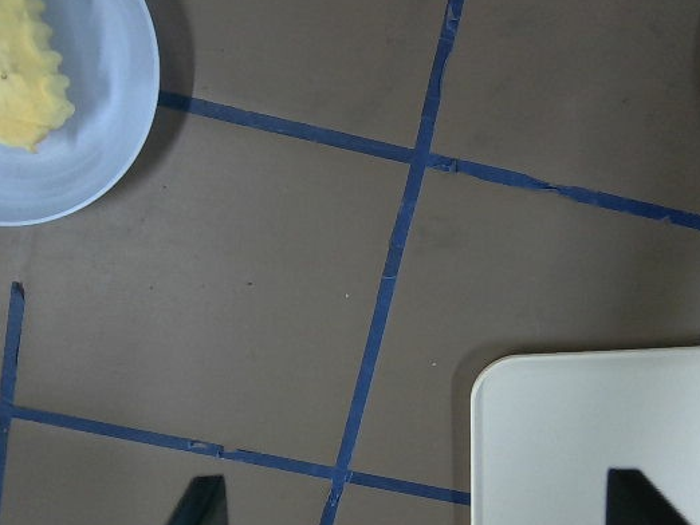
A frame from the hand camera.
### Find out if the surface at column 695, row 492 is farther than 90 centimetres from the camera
no

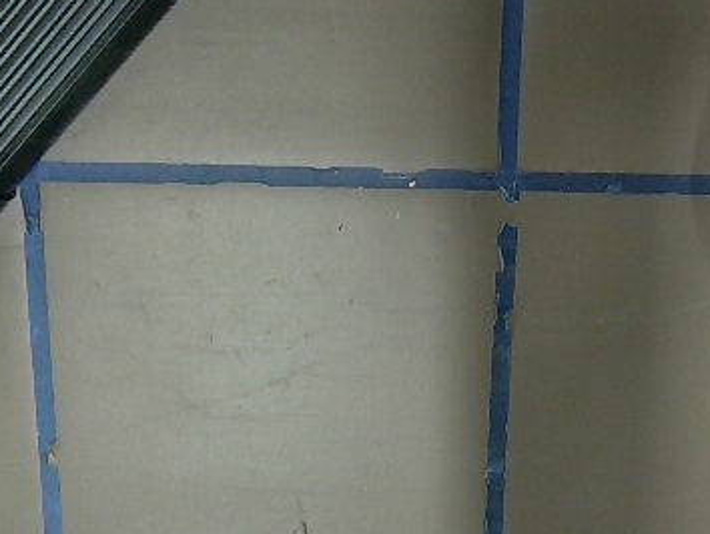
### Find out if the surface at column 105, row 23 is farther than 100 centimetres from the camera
no

